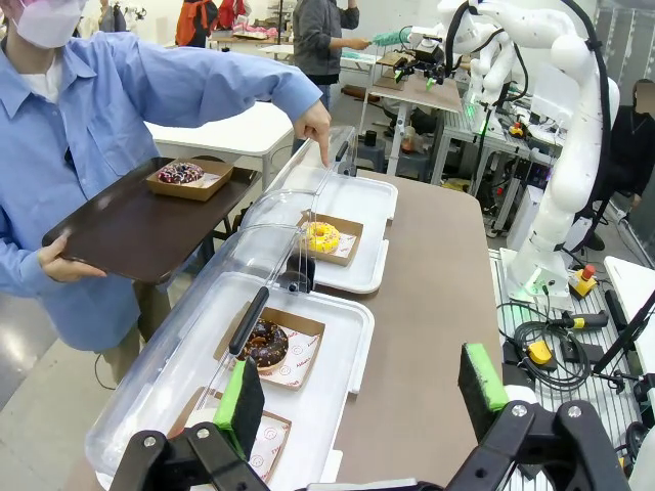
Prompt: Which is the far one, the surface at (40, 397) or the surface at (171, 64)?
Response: The surface at (40, 397)

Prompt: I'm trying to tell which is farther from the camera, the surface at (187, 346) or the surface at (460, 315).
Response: The surface at (460, 315)

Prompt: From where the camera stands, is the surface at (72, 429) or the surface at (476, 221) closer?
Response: The surface at (476, 221)

